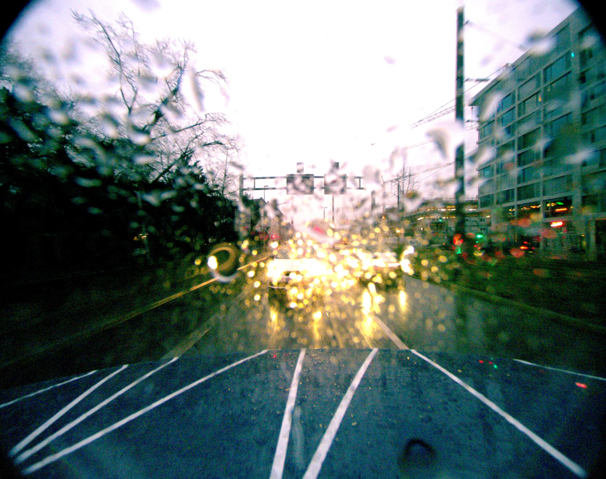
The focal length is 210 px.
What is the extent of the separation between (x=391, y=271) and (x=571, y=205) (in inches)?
1715

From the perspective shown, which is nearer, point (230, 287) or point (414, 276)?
point (230, 287)

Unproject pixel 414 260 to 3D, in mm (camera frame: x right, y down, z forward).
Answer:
(7875, 1336, 15233)

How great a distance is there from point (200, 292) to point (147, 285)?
1.56 meters

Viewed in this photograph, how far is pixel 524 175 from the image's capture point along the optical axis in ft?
127

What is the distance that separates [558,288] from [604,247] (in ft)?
129

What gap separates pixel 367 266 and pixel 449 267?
578 centimetres

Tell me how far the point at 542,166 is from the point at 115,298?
5546 cm

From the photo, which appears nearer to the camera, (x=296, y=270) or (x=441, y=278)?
(x=296, y=270)

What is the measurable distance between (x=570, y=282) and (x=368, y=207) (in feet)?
54.6

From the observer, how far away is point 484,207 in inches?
1846

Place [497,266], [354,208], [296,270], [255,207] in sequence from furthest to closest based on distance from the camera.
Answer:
[255,207] > [354,208] > [497,266] > [296,270]

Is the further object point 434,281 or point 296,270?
point 434,281

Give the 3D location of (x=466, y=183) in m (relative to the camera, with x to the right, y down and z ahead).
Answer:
(5.97, -2.13, 7.84)

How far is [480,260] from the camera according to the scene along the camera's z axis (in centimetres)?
1436

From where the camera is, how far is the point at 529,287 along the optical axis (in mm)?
6603

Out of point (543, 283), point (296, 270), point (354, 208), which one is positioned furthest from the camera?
point (354, 208)

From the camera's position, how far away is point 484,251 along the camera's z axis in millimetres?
22357

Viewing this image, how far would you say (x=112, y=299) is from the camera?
515 cm

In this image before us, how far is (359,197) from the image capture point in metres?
22.9

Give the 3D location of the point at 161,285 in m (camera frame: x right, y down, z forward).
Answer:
(-4.62, 1.41, 6.89)

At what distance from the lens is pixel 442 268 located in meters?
11.1

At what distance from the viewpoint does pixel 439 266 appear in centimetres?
1190
